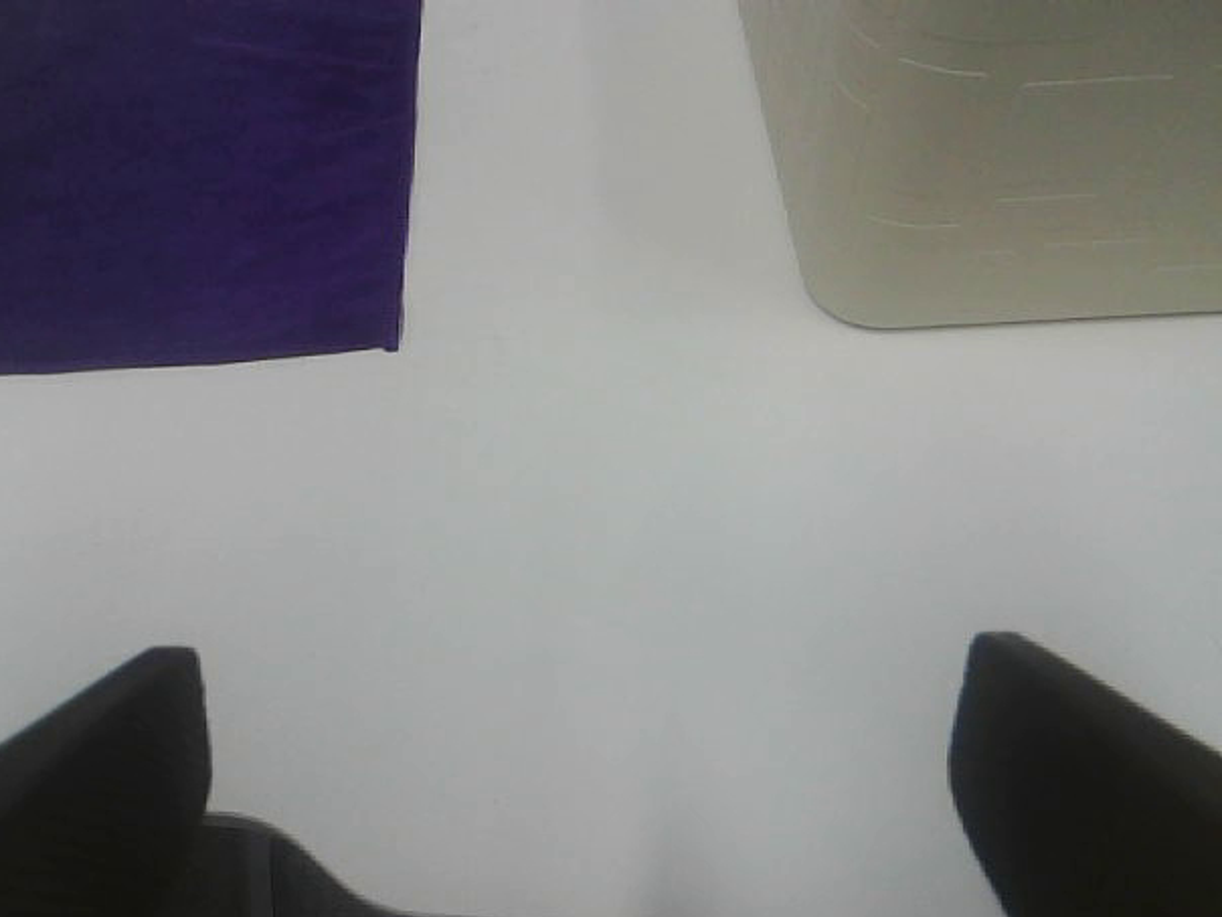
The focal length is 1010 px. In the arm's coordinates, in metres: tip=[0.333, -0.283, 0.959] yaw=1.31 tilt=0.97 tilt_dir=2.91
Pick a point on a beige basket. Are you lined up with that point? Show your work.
Beige basket: pixel (998, 164)
Spot straight below the gripper: below the image
Error right in the image ≈ 0.142 m
Error up in the image ≈ 0.229 m
Image right, in the arm's axes = (cos(yaw), sin(yaw)) = (cos(1.31), sin(1.31)) = (0.258, 0.966)
Image up, in the arm's axes = (-sin(yaw), cos(yaw)) = (-0.966, 0.258)
Move = error right × image right + error up × image up = 0.142 × (0.258, 0.966) + 0.229 × (-0.966, 0.258) = (-0.185, 0.196) m
New position = tip + move = (0.333, -0.283) + (-0.185, 0.196) = (0.148, -0.087) m
Length of the move = √((-0.185)² + 0.196²) = 0.270 m
Lined up (within 0.02 m)? 0.270 ≥ 0.02, so no
